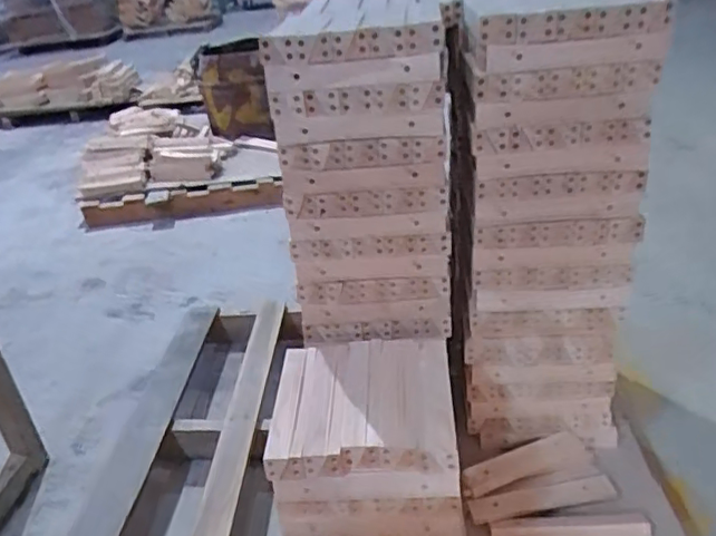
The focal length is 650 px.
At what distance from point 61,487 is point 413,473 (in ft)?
3.213

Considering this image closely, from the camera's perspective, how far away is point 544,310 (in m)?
1.106

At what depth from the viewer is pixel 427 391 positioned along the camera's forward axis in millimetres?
1010

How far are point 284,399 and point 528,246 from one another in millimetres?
453

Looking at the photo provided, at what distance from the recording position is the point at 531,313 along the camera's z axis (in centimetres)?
111.5

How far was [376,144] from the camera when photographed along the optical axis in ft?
3.247

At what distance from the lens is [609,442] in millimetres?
1230

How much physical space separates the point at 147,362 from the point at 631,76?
1511mm

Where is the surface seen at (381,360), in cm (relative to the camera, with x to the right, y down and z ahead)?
(3.9, 15.2, 106.3)

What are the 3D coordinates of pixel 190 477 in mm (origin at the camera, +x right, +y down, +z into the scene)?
(-375, 469, 1426)

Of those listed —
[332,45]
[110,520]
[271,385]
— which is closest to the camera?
[332,45]

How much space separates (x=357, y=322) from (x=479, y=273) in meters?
0.225

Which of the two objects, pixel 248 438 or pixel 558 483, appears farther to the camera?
pixel 248 438

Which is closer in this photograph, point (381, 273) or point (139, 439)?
point (381, 273)

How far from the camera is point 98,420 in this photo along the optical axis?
1.650m

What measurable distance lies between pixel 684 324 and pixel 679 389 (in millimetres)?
234

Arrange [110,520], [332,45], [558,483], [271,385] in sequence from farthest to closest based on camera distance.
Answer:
[271,385], [110,520], [558,483], [332,45]

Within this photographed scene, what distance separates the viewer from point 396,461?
34.10 inches

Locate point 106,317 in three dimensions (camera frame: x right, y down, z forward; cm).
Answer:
(-90.2, 17.6, 228.4)

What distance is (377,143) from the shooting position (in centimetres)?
98.7

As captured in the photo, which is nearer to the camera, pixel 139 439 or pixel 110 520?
pixel 110 520

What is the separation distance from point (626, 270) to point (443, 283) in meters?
0.287

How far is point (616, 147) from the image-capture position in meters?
0.950
